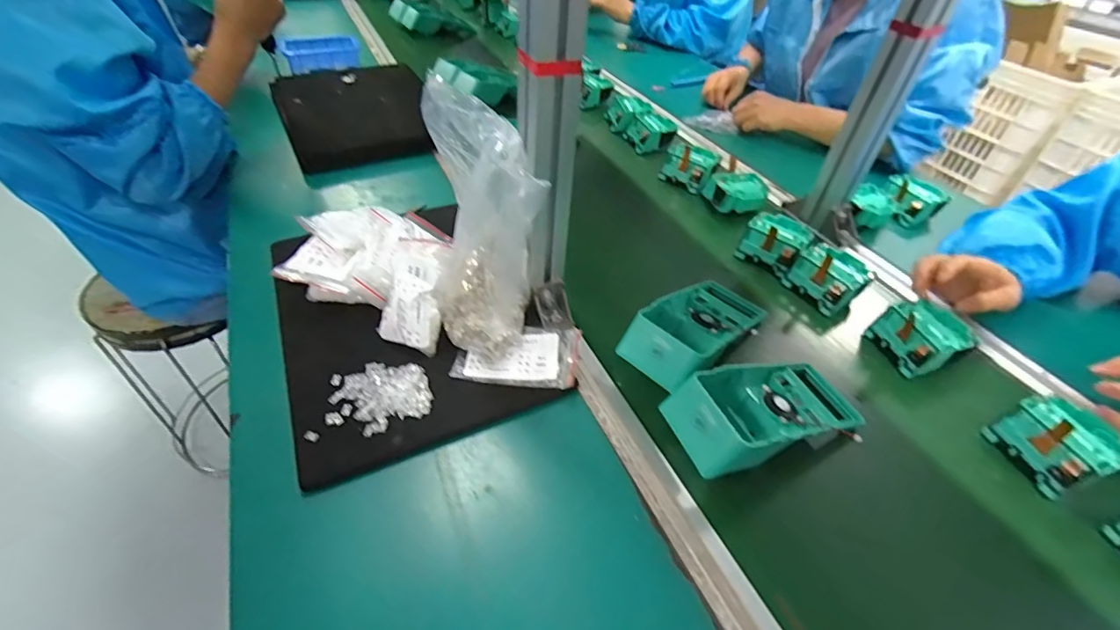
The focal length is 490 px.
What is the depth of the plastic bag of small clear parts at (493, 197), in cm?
45.8
